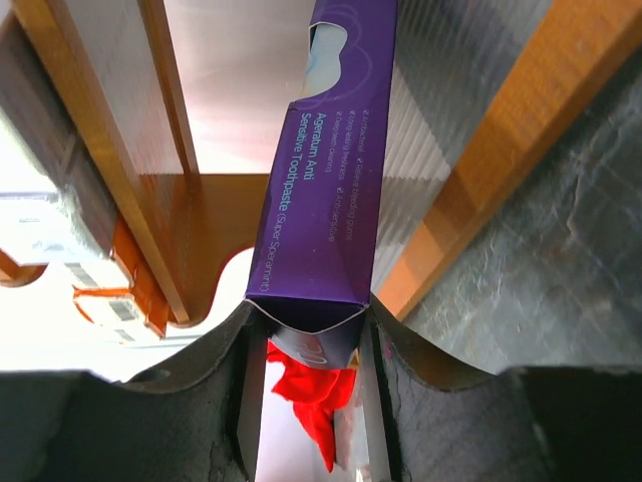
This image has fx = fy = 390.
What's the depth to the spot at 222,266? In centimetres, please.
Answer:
33.3 cm
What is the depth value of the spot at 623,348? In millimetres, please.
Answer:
103 mm
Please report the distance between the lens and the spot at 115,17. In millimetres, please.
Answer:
172 mm
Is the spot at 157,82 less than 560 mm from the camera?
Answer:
yep
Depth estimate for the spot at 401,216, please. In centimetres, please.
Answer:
25.7 cm
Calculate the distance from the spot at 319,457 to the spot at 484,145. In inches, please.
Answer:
28.8 in
